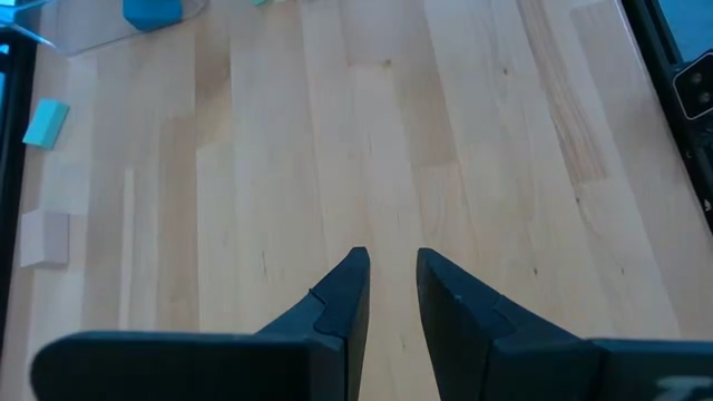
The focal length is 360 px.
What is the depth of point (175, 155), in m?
0.413
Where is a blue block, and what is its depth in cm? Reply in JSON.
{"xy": [50, 113], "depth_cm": 44.3}
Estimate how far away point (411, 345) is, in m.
0.319
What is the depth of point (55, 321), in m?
0.390
